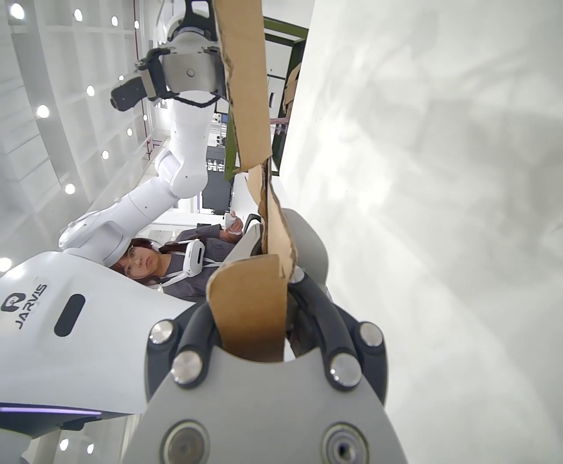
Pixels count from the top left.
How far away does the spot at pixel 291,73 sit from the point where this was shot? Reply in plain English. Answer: 1014 millimeters.
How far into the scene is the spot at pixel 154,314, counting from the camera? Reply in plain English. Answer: Approximately 396 millimeters.
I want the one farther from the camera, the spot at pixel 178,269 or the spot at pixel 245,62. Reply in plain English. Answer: The spot at pixel 178,269.
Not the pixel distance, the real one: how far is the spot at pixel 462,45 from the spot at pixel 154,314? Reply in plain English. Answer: Best guess: 576 millimeters.
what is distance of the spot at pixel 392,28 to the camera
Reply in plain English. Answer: Somewhere near 252 millimeters.
